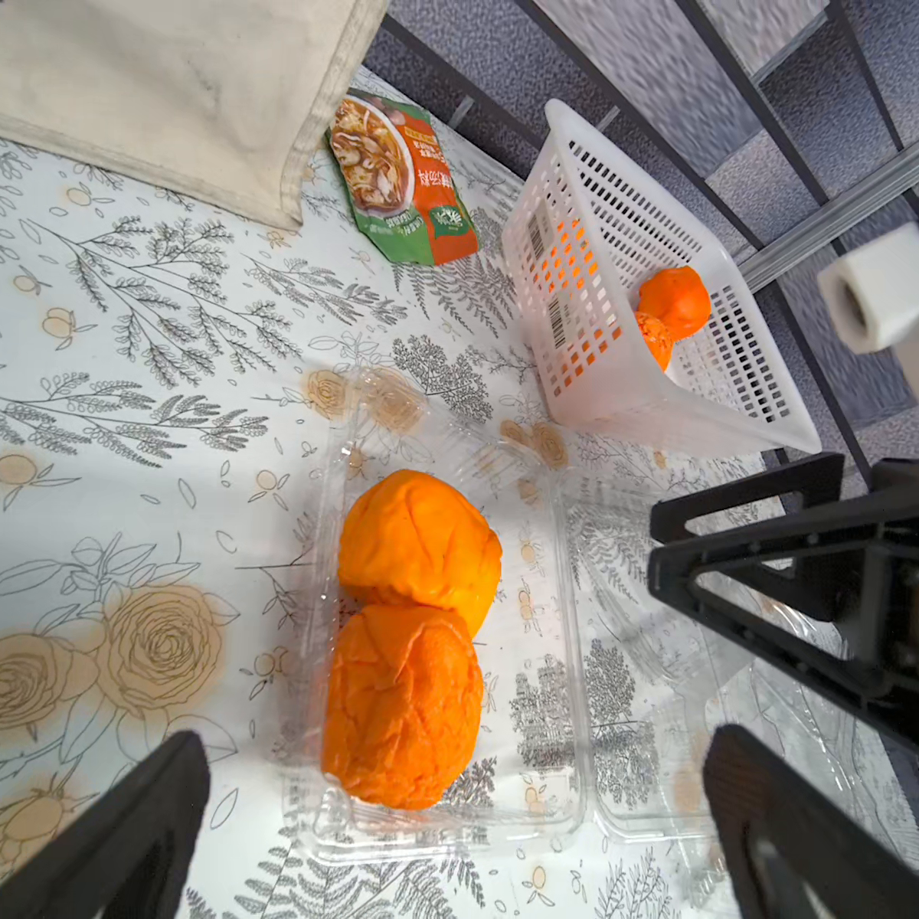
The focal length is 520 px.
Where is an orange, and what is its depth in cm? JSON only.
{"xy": [405, 700], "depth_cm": 17.7}
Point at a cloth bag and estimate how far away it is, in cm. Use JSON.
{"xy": [191, 93], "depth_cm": 25.1}
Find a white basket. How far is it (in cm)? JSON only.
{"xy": [578, 339], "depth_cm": 36.5}
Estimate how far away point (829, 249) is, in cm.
76.7
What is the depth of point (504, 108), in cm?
55.4
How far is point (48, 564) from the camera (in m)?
0.176
